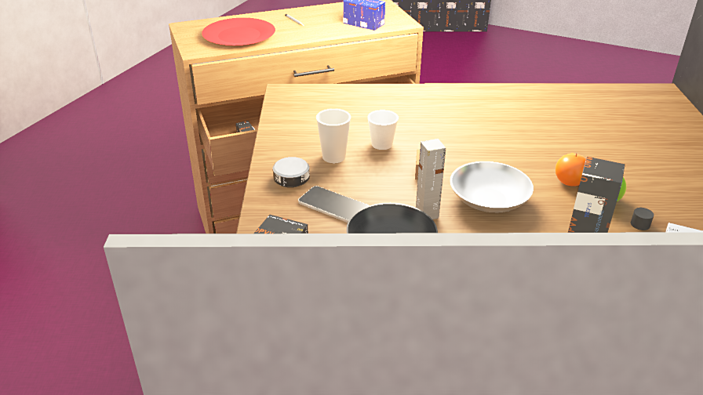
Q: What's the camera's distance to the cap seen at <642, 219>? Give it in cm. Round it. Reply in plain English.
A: It's roughly 141 cm from the lens.
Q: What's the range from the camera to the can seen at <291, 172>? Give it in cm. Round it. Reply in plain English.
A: Its depth is about 154 cm.
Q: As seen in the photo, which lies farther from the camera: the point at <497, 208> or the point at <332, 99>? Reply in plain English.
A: That would be the point at <332, 99>.
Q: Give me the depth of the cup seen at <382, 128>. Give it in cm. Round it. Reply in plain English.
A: Depth: 164 cm.
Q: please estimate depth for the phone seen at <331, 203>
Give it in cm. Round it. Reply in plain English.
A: Approximately 148 cm.
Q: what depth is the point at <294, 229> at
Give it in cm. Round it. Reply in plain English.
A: 138 cm.
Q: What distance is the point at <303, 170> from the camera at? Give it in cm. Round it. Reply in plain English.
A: 154 cm.
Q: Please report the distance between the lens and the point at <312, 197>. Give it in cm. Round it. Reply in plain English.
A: About 150 cm.
